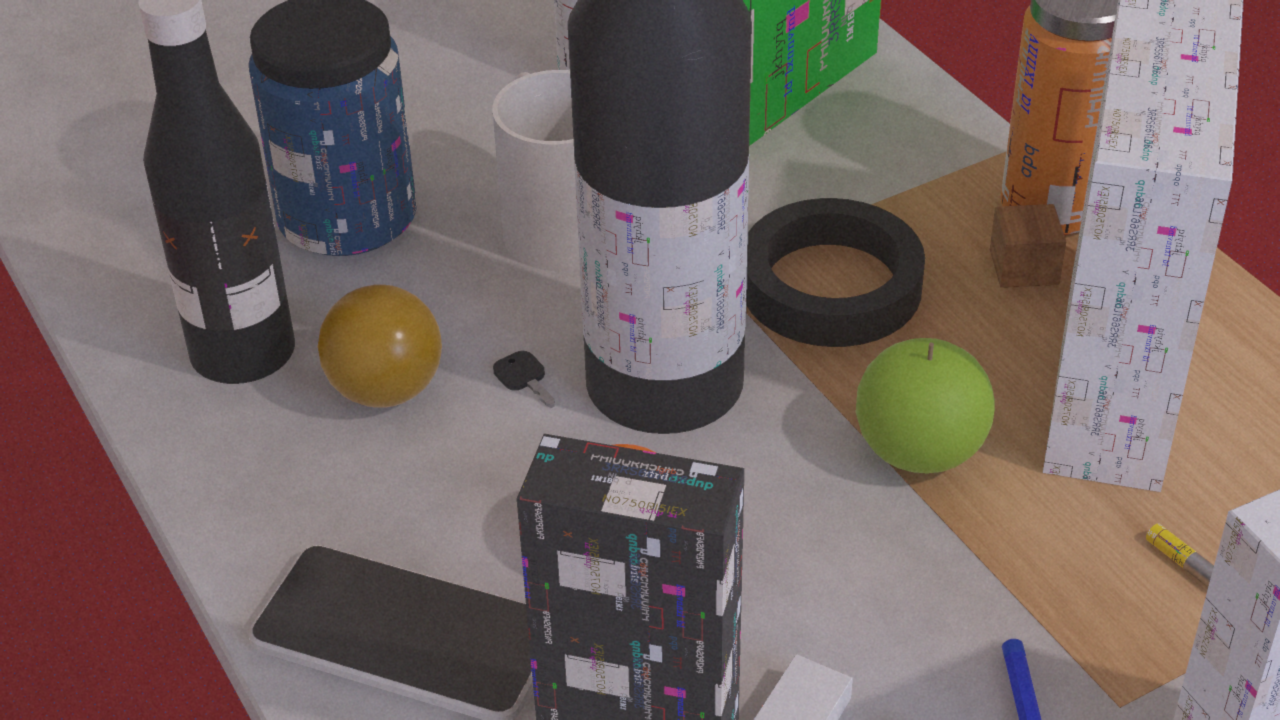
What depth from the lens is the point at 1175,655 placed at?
95.9 centimetres

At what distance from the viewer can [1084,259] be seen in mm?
949

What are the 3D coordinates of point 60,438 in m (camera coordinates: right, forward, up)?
(-0.644, 2.222, -0.087)

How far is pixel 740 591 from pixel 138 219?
53.6 centimetres

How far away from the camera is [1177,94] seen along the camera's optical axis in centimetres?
94.8

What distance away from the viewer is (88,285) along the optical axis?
117.8cm

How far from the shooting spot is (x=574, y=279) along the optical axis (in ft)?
3.851

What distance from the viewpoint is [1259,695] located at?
0.806 m

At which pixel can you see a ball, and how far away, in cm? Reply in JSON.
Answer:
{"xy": [379, 346], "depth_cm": 105.1}

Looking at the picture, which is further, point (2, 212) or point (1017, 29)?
point (1017, 29)

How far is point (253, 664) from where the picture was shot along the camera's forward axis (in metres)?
0.967

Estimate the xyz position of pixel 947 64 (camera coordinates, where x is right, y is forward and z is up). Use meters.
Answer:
(0.419, 2.723, 0.403)

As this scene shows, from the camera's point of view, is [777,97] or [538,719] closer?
[538,719]

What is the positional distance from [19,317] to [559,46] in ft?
4.236

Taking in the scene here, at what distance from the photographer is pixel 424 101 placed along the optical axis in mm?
1309

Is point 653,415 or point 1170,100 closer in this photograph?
point 1170,100

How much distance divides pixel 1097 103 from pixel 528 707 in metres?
0.472

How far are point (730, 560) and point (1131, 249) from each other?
265 millimetres
